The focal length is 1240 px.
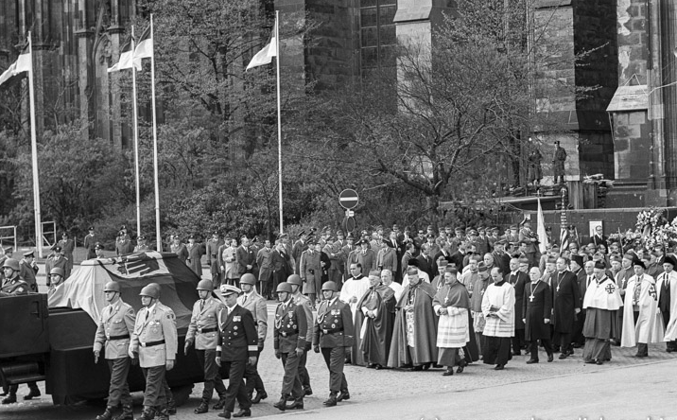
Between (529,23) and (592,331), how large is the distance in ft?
70.7

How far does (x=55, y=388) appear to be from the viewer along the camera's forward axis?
48.7 ft

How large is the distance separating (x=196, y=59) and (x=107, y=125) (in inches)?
483

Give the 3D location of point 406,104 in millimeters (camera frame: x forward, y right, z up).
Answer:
(35545, 1936, 3018)

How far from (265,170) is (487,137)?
9435mm

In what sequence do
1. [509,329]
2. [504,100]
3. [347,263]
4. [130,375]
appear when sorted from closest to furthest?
[130,375] < [509,329] < [347,263] < [504,100]

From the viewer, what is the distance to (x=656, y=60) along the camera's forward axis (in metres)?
34.4

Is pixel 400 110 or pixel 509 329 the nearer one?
pixel 509 329

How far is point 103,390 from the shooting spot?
49.8ft

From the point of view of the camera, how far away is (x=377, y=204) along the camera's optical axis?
118ft

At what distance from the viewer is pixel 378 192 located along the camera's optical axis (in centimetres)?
3602

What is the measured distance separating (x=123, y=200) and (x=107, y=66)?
1174cm

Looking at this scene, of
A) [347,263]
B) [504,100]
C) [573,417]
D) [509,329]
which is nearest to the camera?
[573,417]

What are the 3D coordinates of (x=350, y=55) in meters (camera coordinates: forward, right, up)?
(46.82, 0.45, 5.83)

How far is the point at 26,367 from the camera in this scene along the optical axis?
14875 mm

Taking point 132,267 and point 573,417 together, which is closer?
point 573,417

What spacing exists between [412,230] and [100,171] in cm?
1829

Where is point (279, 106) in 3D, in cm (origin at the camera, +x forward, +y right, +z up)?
(3631, -173, 303)

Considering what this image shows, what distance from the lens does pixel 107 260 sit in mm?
16438

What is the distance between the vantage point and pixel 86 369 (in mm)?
14989

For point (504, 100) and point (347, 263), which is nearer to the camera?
point (347, 263)

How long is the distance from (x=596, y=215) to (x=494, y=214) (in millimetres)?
2899

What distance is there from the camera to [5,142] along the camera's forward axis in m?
51.7
